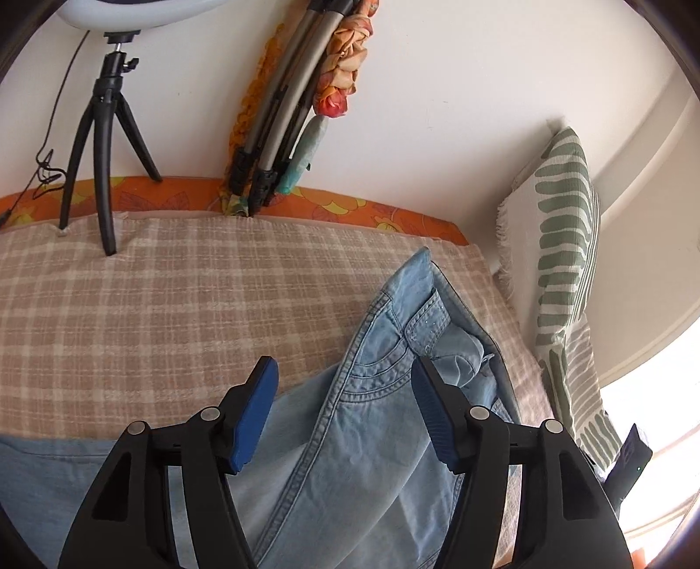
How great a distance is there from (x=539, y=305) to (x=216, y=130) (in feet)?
2.24

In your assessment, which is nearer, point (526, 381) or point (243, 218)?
point (243, 218)

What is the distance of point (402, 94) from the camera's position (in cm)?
29.5

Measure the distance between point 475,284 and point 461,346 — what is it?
0.24 metres

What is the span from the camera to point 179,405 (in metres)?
0.17

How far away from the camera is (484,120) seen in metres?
0.35

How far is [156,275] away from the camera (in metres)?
0.22

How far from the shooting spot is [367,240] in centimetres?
40.3

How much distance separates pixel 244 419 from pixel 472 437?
2.67 inches

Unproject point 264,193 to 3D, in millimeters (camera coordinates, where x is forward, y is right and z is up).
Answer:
(289, -94, 113)

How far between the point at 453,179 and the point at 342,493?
1.729 ft

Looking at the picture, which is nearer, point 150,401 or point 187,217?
point 150,401

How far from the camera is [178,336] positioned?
201 mm

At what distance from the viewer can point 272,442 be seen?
0.597 ft

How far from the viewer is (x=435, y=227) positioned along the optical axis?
1.842 feet

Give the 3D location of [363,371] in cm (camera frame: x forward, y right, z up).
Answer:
(23.5, 1.6, -7.3)

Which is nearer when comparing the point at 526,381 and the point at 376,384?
the point at 376,384
